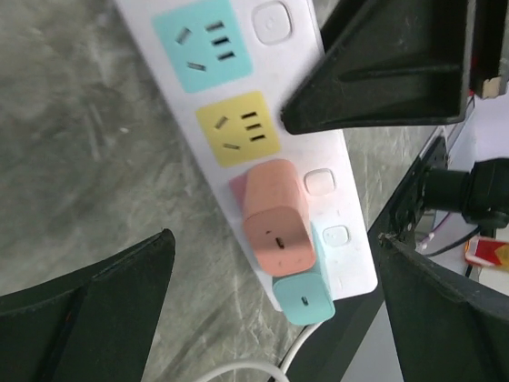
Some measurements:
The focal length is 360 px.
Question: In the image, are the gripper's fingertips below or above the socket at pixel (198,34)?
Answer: below

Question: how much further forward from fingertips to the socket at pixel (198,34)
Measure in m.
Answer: about 0.066 metres

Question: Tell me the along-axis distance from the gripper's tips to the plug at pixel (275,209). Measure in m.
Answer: about 0.014 metres

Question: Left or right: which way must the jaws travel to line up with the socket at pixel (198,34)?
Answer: left

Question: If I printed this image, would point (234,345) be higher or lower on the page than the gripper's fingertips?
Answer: lower

